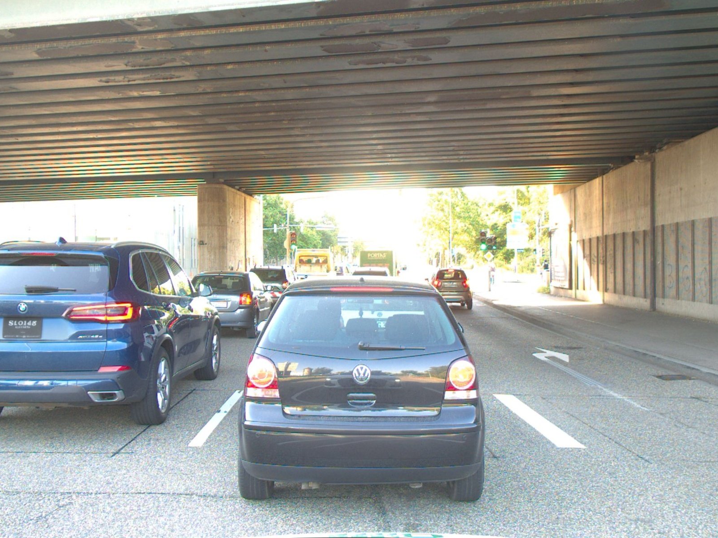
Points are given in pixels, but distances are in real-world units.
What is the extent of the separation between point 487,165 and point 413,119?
10887 mm

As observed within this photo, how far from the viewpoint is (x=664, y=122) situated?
63.2ft

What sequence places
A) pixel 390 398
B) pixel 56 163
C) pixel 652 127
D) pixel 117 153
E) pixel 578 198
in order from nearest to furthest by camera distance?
1. pixel 390 398
2. pixel 652 127
3. pixel 117 153
4. pixel 56 163
5. pixel 578 198

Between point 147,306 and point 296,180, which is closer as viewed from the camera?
point 147,306

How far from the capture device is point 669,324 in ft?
55.9

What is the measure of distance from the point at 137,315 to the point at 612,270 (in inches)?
887

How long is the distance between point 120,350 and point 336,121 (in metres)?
13.1

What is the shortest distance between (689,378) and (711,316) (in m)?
8.23

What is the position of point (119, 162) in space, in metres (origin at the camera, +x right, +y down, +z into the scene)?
(-8.43, -3.59, 25.33)

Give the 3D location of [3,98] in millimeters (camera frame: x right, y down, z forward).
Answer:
(-7741, -3542, 15634)

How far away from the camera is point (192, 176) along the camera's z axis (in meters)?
31.0

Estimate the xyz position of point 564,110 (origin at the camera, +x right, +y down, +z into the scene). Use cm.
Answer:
(496, -365, 1754)

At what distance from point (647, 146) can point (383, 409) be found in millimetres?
21688

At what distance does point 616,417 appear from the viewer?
25.6 ft

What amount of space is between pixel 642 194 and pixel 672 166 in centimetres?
252

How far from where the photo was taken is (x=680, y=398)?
905cm

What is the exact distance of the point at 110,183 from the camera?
31.7 metres

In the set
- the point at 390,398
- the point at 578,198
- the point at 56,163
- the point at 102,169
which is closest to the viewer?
the point at 390,398

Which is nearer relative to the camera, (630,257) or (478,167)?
(630,257)

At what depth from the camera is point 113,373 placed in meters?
6.27

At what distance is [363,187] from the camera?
3561 centimetres

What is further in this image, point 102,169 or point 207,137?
point 102,169

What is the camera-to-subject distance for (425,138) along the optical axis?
69.6 ft
